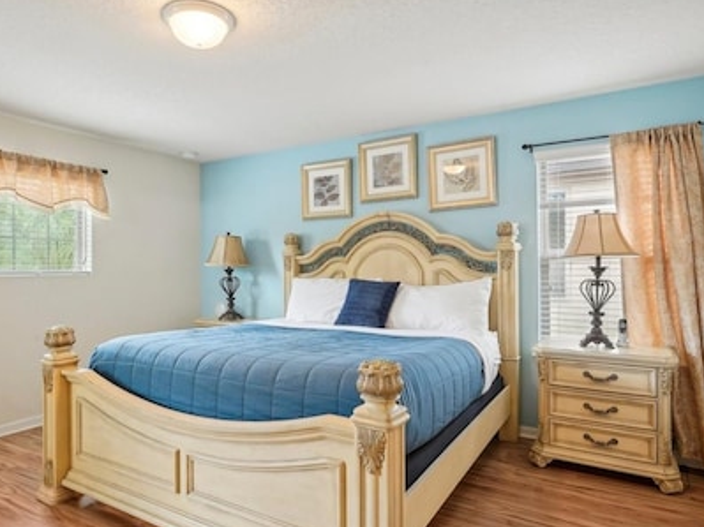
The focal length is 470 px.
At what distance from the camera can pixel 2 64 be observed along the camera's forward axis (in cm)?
257

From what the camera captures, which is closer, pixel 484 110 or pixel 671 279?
pixel 671 279

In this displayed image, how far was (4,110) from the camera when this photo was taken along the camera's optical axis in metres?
3.34

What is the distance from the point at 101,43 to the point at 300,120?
5.30ft

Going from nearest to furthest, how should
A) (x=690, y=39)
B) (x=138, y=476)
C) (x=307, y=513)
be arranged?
(x=307, y=513)
(x=138, y=476)
(x=690, y=39)

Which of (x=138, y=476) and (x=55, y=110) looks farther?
(x=55, y=110)

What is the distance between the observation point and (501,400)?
3.18 metres

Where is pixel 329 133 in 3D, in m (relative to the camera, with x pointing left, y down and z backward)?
(0.21, -1.12, -4.08)

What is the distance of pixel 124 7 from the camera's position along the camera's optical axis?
205 centimetres

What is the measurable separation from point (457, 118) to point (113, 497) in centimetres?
337

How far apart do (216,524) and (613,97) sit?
11.3ft

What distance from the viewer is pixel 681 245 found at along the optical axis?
9.46 ft

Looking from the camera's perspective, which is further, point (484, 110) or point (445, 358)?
point (484, 110)

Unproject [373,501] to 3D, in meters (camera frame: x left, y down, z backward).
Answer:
(-0.06, 0.77, -1.53)

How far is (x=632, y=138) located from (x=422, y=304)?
1698 mm

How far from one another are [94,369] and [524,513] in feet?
7.66

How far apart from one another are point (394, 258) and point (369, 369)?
240 cm

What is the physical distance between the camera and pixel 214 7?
204 centimetres

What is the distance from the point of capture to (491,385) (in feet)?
9.97

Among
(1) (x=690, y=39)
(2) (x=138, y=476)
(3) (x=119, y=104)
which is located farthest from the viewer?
(3) (x=119, y=104)

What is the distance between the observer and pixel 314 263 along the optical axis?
14.0ft

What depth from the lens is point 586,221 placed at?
2.96m

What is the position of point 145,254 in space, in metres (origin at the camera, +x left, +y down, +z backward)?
(2.02, -0.08, -4.49)
